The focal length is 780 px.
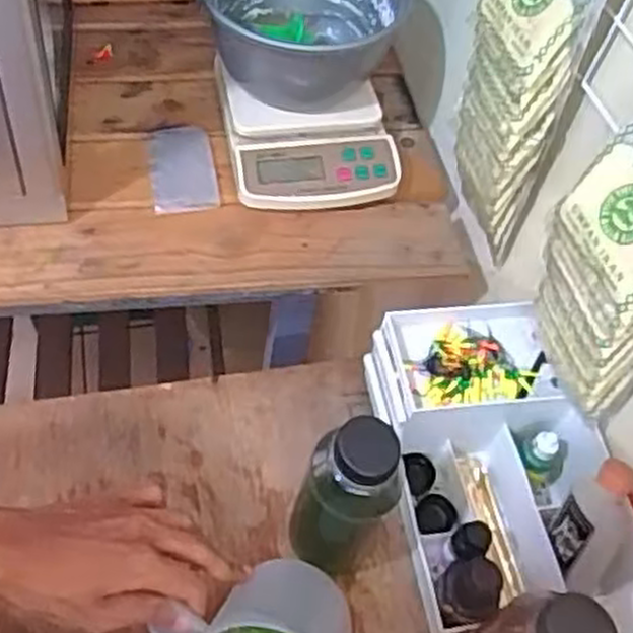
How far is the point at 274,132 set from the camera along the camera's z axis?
0.739 meters

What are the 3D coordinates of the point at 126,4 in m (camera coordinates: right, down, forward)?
(-0.227, -0.372, 0.866)

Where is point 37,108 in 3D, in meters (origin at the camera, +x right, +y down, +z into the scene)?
(-0.232, -0.172, 0.607)

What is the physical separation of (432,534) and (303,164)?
33.7cm

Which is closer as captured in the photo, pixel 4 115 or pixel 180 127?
pixel 4 115

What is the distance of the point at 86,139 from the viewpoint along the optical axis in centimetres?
76.6

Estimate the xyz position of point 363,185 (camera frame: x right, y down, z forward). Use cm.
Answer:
(4.4, -12.7, 73.3)

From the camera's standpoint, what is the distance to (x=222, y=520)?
0.667 m

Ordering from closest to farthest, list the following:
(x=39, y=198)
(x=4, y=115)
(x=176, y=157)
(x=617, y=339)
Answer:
(x=617, y=339), (x=4, y=115), (x=39, y=198), (x=176, y=157)

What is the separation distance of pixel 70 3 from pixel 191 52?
0.151 m

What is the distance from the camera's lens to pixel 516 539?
69.1 cm

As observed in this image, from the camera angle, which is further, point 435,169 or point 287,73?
point 435,169

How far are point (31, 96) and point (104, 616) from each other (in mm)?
384

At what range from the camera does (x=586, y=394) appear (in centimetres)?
59.4

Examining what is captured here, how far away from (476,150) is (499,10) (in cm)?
12.9

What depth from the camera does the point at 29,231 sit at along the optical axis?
2.237ft

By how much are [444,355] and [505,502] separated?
0.138 metres

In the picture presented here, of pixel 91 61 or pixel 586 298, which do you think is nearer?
pixel 586 298

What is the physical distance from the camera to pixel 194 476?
26.83 inches

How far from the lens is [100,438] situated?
683 millimetres

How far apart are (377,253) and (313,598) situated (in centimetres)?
29.8

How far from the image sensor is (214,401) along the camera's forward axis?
28.23 inches

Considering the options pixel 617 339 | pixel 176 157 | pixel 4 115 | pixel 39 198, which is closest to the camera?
pixel 617 339
